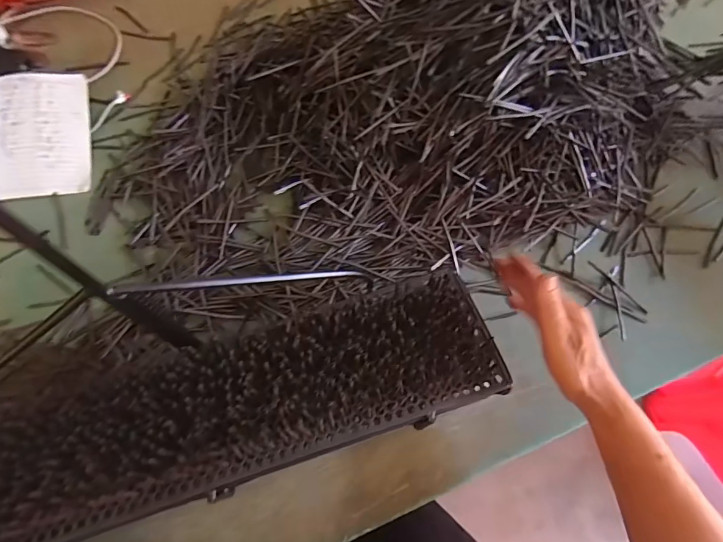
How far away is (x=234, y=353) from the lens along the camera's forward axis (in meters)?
0.371

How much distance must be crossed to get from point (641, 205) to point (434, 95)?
33.6 cm

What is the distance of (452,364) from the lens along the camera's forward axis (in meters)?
0.382

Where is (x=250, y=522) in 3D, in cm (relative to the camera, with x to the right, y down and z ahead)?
(-12.0, 27.0, 40.3)

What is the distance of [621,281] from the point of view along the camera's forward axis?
55.9 centimetres

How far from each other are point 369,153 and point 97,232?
1.328 feet

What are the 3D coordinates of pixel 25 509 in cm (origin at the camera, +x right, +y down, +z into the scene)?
(-28.5, 20.2, 30.5)

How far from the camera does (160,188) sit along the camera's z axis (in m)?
0.576

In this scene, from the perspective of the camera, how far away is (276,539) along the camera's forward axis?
40.0 centimetres

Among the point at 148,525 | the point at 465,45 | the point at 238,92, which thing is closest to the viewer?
the point at 148,525

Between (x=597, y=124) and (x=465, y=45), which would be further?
(x=597, y=124)

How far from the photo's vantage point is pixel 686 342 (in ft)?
1.746

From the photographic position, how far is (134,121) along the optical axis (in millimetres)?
657

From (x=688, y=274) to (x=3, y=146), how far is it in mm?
988

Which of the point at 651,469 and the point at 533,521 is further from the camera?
the point at 533,521

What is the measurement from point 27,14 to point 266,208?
24.94 inches

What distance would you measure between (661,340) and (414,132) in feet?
1.346

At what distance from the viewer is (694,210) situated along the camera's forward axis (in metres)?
0.620

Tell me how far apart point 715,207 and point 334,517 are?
672mm

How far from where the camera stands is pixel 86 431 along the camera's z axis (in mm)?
332

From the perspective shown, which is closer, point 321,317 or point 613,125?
point 321,317

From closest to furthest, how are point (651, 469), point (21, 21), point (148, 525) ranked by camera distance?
point (651, 469) < point (148, 525) < point (21, 21)

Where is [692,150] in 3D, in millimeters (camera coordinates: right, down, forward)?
(488, -175, 654)
